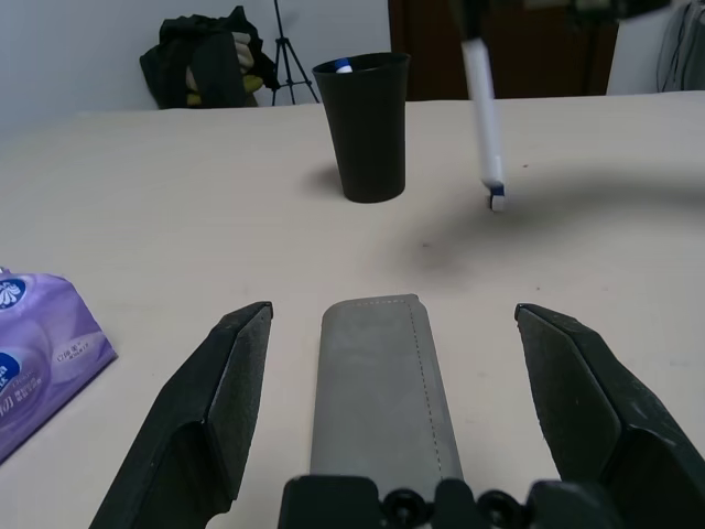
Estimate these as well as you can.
- Pick the farther one: the point at (638, 176) or the point at (454, 298).
- the point at (638, 176)
- How far back from the lens is the point at (152, 213)?
- 45.9 centimetres
- How far back from the lens is the point at (284, 30)?
- 226.0 centimetres
- In this image, is the point at (143, 154) over 32 centimetres away from the camera?
- yes
- Along the viewing direction, how far away is the point at (128, 73)?
- 162.6 centimetres
